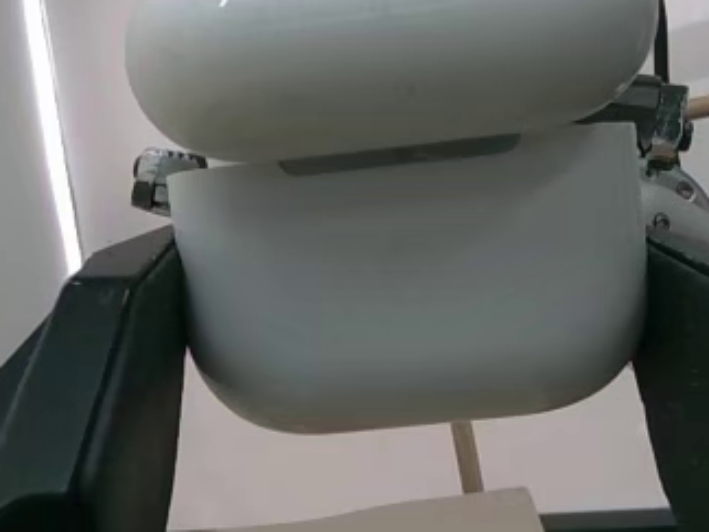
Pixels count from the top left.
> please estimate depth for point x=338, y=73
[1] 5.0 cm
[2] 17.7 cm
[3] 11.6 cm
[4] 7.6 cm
4
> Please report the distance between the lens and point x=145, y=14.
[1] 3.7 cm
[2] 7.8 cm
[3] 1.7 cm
2
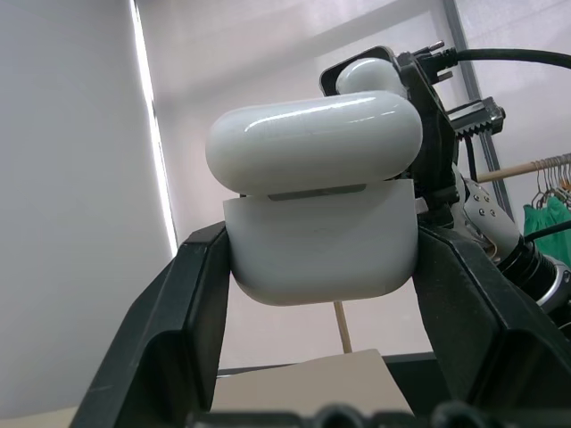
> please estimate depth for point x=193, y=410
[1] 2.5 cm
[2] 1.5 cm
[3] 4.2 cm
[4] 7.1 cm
4
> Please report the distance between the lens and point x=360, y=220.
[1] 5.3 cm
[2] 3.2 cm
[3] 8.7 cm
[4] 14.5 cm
3
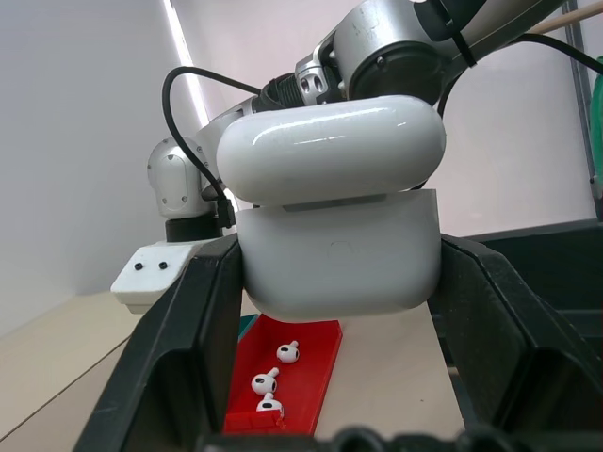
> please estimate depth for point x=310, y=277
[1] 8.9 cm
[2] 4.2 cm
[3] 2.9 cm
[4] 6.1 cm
1
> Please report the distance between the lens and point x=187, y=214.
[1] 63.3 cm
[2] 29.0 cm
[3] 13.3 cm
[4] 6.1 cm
2
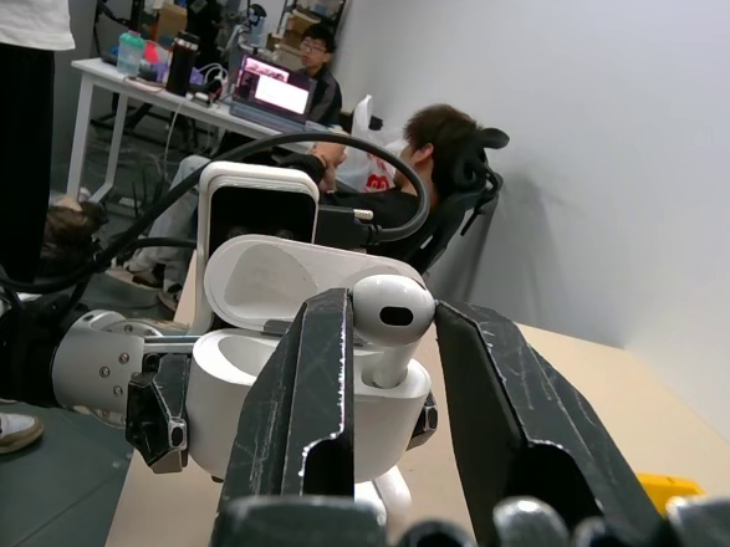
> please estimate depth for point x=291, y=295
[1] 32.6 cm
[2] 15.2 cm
2
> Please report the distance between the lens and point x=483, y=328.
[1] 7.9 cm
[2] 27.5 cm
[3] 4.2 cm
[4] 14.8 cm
1
